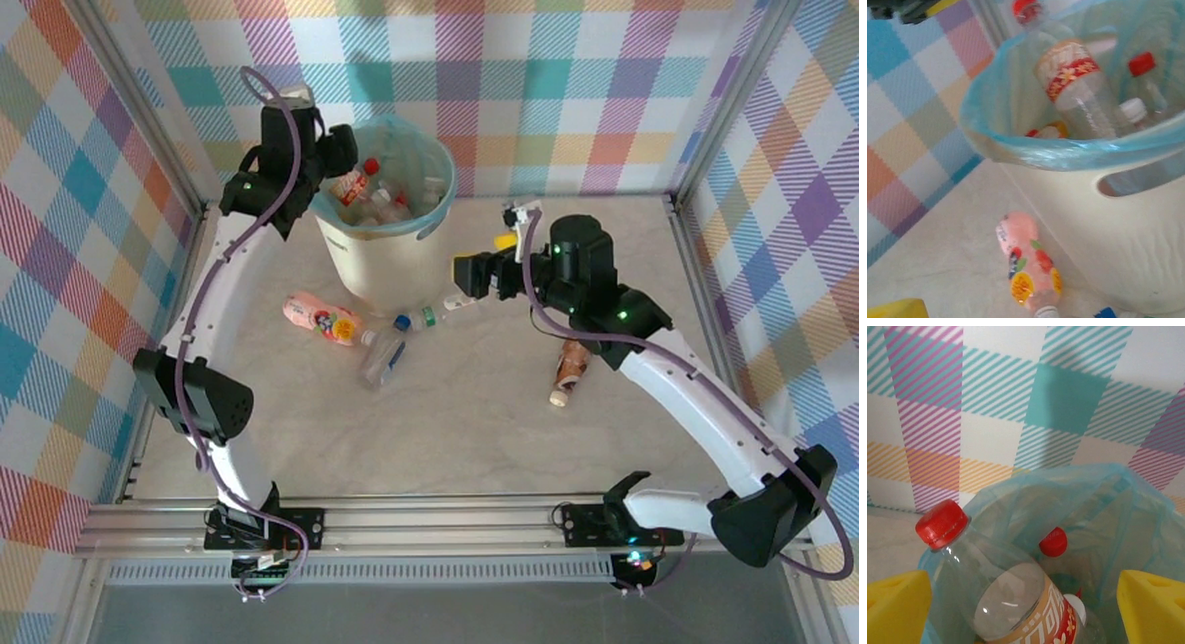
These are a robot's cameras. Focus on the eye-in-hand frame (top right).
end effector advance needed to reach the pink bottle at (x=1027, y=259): 0.31 m
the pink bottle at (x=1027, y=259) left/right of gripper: Left
